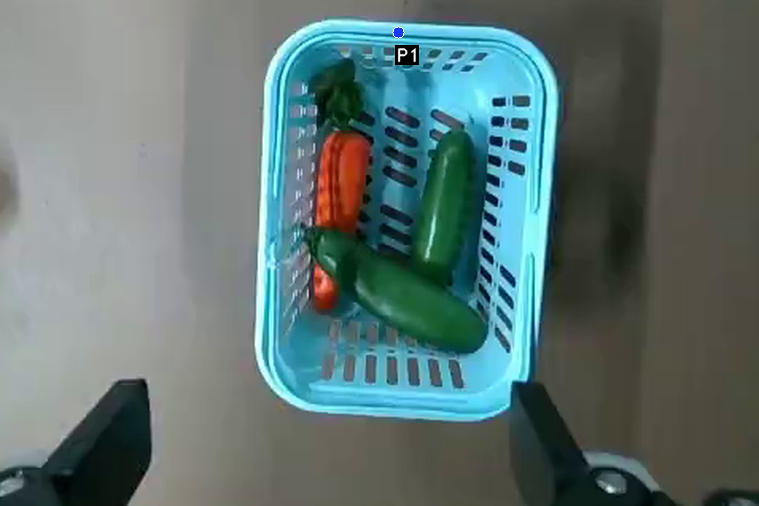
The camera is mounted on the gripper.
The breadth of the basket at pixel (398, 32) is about 20 cm.
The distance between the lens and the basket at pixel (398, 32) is 41 cm.
